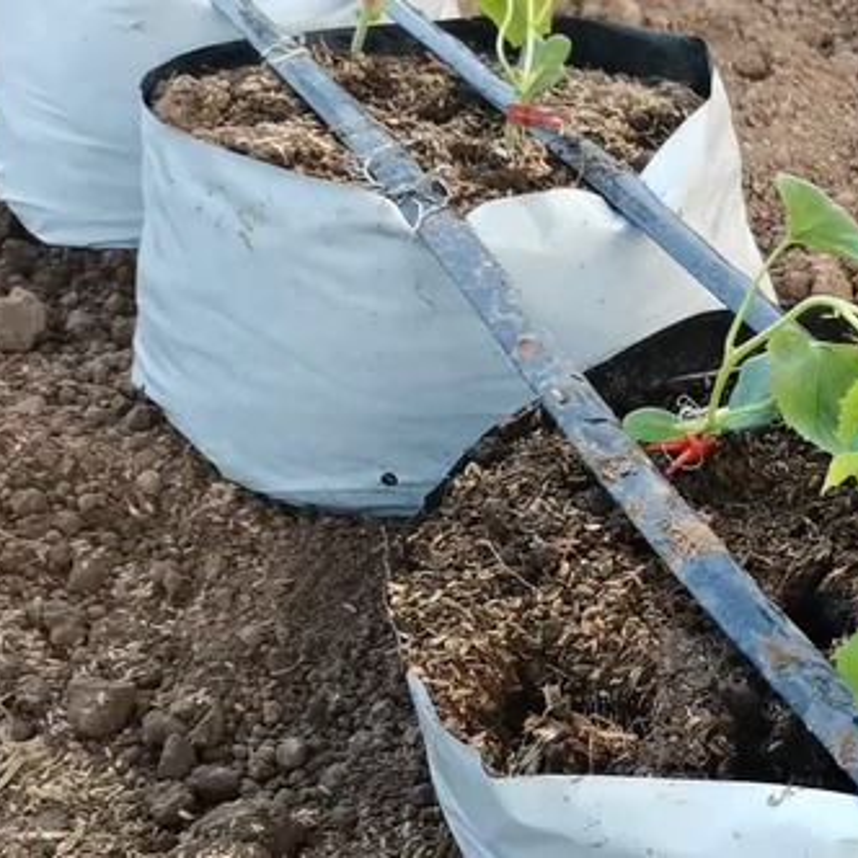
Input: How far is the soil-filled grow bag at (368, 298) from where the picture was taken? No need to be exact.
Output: ~1.5 m
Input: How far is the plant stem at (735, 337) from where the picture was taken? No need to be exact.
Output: ~1.3 m
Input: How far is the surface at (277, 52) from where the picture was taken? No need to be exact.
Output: ~1.6 m
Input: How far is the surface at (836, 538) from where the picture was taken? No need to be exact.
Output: ~1.3 m
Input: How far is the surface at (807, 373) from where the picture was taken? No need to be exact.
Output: ~1.2 m
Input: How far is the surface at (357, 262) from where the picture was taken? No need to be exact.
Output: ~1.5 m
